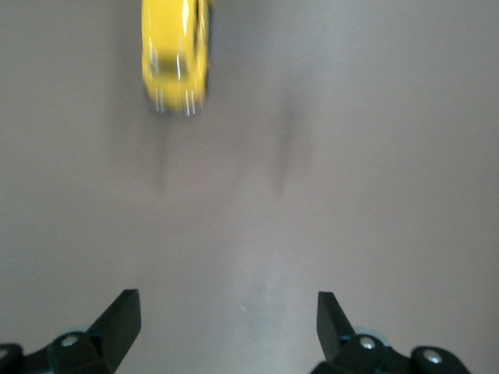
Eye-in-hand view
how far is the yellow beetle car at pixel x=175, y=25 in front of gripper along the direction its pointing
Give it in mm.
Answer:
33 millimeters
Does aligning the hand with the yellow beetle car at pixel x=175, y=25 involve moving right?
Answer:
no
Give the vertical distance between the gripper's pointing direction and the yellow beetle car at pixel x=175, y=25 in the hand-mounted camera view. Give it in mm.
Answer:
up: 154 millimeters
